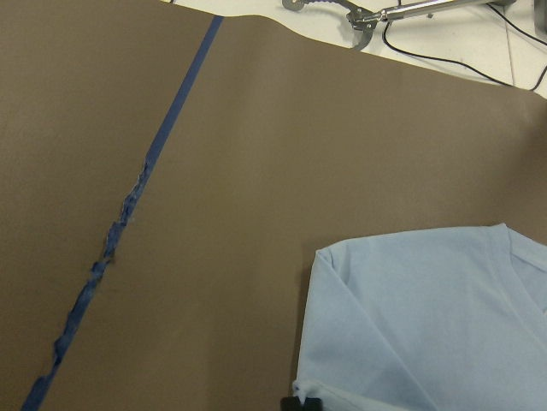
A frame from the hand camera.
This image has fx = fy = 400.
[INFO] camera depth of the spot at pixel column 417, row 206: 0.336 meters
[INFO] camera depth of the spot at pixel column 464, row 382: 0.269 meters
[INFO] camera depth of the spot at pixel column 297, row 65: 0.403 meters
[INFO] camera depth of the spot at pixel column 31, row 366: 0.243 meters
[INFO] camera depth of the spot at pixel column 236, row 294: 0.281 meters
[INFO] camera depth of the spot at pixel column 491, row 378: 0.273 meters
